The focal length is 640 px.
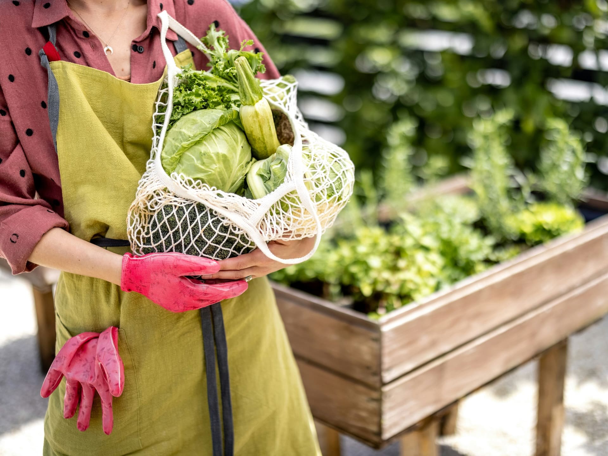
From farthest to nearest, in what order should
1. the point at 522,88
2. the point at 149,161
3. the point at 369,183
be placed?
the point at 522,88, the point at 369,183, the point at 149,161

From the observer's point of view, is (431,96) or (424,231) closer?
(424,231)

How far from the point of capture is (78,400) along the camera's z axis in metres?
1.30

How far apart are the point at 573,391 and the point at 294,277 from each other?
1.57 m

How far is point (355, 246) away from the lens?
2348 millimetres

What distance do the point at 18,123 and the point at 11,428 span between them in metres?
2.11

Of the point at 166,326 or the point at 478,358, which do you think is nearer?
the point at 166,326

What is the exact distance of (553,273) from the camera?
230 centimetres

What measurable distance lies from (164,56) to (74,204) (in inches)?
14.0

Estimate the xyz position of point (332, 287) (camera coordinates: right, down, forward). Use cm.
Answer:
(10, 22, 230)

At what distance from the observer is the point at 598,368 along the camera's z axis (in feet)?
10.5

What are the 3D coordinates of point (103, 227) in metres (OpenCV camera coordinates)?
(-0.41, 0.00, 1.29)

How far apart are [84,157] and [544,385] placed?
1.99m

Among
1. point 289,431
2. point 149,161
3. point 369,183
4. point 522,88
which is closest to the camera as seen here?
point 149,161

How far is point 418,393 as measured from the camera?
1944mm

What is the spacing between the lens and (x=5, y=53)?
1199mm

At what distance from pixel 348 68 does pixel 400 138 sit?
63.1 inches

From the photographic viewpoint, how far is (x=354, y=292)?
2.24 meters

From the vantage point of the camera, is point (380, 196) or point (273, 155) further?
point (380, 196)

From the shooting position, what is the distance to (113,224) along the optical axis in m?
1.26

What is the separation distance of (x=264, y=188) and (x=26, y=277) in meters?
2.14

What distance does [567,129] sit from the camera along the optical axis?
2.90 meters

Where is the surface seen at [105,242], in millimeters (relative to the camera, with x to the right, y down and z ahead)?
(-405, 30, 1294)
